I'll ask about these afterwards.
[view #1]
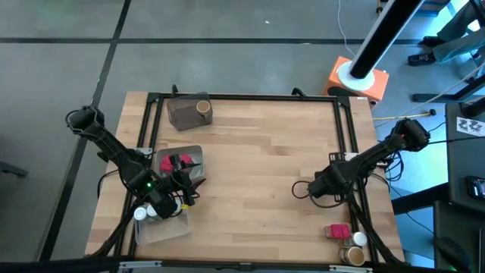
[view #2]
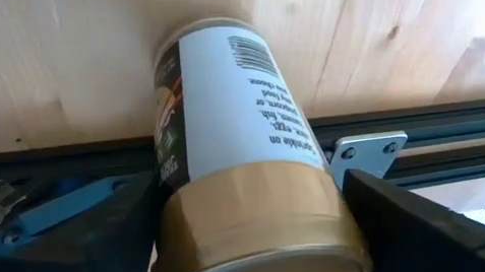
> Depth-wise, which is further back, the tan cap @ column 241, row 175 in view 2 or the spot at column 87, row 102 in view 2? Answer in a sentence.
For the tan cap @ column 241, row 175 in view 2 versus the spot at column 87, row 102 in view 2, the deeper object is the spot at column 87, row 102 in view 2.
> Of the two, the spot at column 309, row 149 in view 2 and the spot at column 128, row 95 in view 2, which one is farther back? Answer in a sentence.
Of the spot at column 309, row 149 in view 2 and the spot at column 128, row 95 in view 2, the one farther from the camera is the spot at column 128, row 95 in view 2.
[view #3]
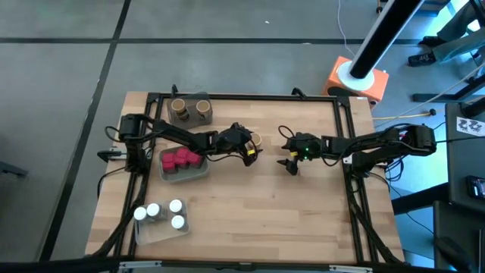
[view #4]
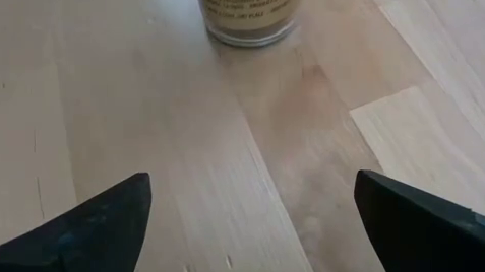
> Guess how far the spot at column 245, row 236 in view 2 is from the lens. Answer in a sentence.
By my estimate, the spot at column 245, row 236 in view 2 is 7.5 cm from the camera.
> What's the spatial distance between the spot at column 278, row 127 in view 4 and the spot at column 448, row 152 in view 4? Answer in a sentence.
Between the spot at column 278, row 127 in view 4 and the spot at column 448, row 152 in view 4, the distance is 7.8 cm.
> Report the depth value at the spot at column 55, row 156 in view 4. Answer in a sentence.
The camera is separated from the spot at column 55, row 156 in view 4 by 16.9 cm.
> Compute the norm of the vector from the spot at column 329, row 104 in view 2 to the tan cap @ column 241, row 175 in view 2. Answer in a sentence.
The distance of the spot at column 329, row 104 in view 2 from the tan cap @ column 241, row 175 in view 2 is about 13.8 cm.
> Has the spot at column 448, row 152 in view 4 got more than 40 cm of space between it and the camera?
Nope.
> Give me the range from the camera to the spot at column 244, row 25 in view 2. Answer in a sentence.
The camera is separated from the spot at column 244, row 25 in view 2 by 14.7 cm.
